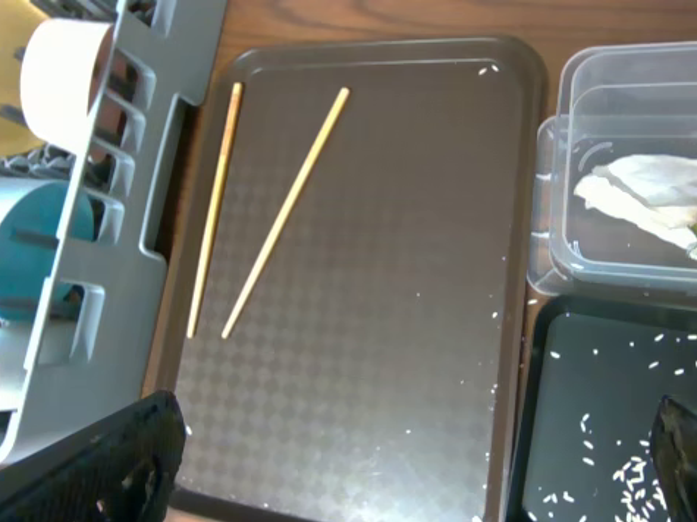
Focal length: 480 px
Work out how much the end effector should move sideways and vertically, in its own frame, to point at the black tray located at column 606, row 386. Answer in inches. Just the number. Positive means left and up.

(-5.3, -5.7)

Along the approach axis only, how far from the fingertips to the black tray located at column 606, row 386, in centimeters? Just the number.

19.3

